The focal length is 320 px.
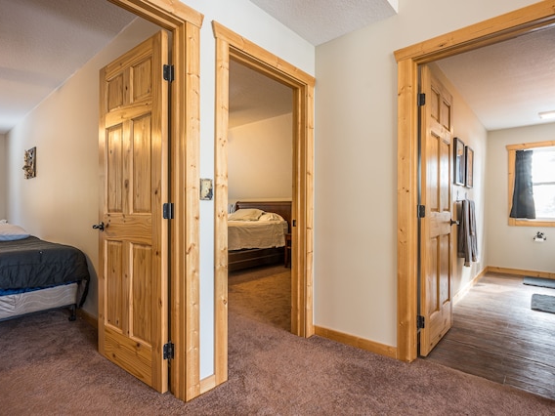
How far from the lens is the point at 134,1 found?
158cm

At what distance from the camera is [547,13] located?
172 centimetres

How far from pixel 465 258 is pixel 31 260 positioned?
4.35 meters

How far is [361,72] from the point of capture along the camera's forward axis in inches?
96.7

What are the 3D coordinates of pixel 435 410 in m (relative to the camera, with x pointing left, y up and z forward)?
(-0.82, -1.06, 1.69)

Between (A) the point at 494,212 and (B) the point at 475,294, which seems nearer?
(B) the point at 475,294

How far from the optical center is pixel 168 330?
1.85m

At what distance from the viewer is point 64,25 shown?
2.55 m

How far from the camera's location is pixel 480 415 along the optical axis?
5.47 feet

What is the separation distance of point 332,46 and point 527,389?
2.68 m

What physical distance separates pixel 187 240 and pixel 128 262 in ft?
1.90

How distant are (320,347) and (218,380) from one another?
0.87 meters

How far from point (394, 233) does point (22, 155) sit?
5721 millimetres

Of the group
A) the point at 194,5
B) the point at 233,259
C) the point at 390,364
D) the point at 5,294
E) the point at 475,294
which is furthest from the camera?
the point at 233,259

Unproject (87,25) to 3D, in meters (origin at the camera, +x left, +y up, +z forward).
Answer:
(1.50, 1.44, 2.54)

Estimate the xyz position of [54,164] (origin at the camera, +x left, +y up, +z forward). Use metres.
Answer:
(2.62, 0.51, 3.77)

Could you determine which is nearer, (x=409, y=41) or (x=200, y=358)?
(x=200, y=358)

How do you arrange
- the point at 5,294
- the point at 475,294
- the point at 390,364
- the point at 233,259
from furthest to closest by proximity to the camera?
the point at 233,259, the point at 475,294, the point at 5,294, the point at 390,364

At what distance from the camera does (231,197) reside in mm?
7120

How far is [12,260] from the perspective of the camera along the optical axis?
274cm

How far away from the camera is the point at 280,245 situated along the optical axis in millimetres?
5782

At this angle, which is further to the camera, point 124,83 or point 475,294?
point 475,294

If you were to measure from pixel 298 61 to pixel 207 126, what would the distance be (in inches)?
43.8
